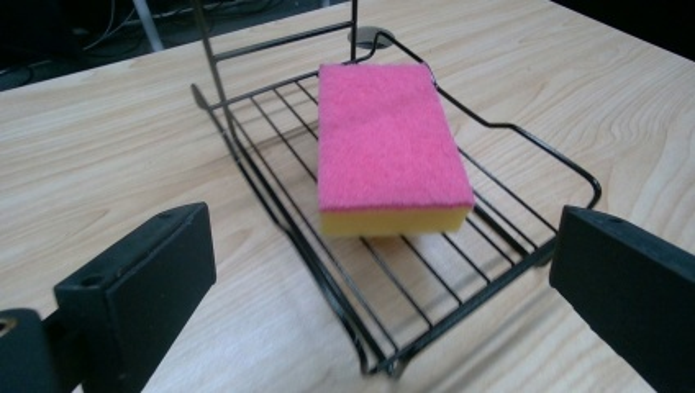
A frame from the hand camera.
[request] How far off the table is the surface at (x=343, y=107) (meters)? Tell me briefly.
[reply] Measured up from the table, the surface at (x=343, y=107) is at 0.064 m.
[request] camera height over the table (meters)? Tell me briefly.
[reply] The lens's height over the table is 0.183 m.
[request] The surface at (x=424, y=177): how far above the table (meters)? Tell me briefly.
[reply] The surface at (x=424, y=177) is 0.064 m above the table.
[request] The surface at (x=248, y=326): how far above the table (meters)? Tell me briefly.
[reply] Relative to the table, the height of the surface at (x=248, y=326) is 0.000 m.
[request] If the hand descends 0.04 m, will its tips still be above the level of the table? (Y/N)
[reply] Y
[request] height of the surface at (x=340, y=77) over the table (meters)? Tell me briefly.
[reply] Relative to the table, the height of the surface at (x=340, y=77) is 0.065 m.
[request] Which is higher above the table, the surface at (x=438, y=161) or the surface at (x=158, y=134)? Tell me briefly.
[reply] The one that's higher is the surface at (x=438, y=161).
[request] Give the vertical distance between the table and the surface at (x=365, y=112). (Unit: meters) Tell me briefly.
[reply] Relative to the table, the height of the surface at (x=365, y=112) is 0.064 m.
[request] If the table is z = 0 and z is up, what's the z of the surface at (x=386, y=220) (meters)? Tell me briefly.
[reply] Relative to the table, the height of the surface at (x=386, y=220) is 0.052 m.
